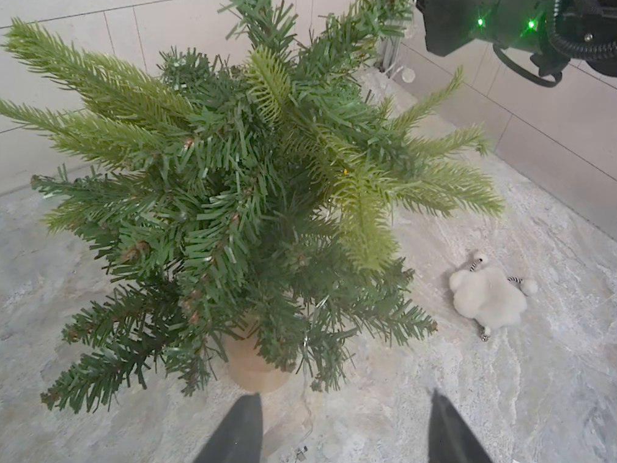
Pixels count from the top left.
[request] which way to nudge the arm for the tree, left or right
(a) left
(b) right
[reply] (a)
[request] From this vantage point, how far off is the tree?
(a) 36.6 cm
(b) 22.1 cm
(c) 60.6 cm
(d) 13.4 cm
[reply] (b)
